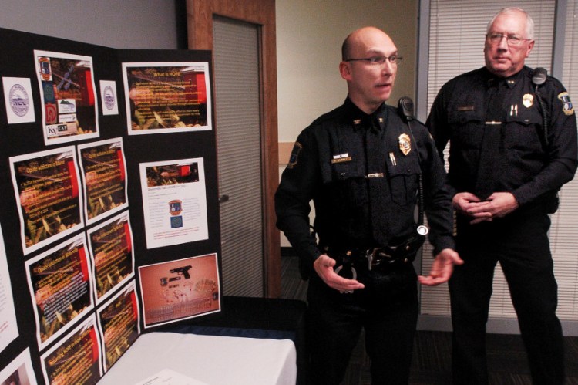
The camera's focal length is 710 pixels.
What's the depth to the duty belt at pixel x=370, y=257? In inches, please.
Depth: 70.6 inches.

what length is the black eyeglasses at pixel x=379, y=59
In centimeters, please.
It measures roughly 14.4 centimeters.

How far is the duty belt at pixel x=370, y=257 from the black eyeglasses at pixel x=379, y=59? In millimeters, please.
Close to 490 millimeters.

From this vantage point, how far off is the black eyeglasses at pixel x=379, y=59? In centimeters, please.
The depth is 175.9 centimeters.

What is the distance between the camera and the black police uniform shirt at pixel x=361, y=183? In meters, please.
That's 1.810 meters.

